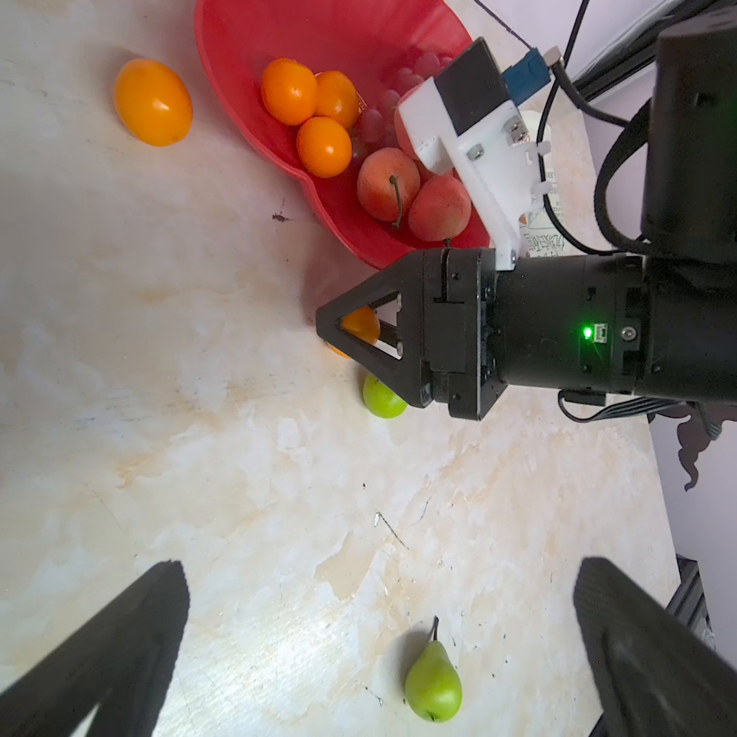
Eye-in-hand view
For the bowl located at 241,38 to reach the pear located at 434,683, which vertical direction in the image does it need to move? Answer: down
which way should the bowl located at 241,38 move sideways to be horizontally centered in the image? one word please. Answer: right
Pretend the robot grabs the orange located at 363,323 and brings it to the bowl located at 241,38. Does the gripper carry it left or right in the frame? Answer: left
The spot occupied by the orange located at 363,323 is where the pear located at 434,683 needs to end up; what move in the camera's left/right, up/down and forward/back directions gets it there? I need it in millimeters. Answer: left 40, up 190 and forward 10
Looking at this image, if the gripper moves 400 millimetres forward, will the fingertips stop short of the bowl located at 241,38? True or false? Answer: False
